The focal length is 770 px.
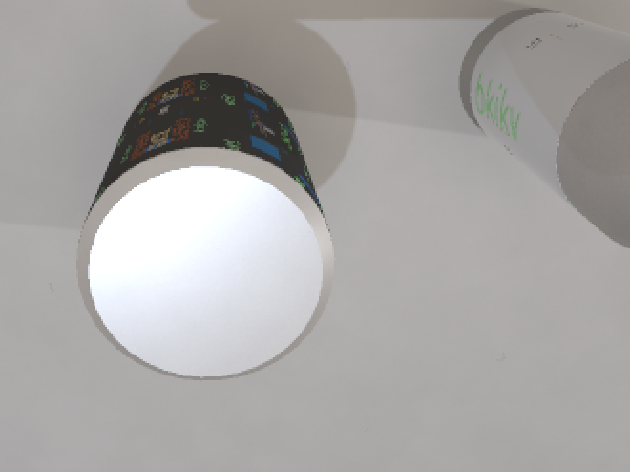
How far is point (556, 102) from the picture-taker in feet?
0.760

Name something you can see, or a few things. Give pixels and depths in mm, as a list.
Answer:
- can (207, 234): 211 mm

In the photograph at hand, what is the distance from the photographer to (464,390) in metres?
0.377

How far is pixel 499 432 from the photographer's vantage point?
0.389 m

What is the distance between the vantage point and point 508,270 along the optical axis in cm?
35.3

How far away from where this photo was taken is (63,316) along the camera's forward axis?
0.337 metres

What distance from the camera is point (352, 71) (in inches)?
12.17
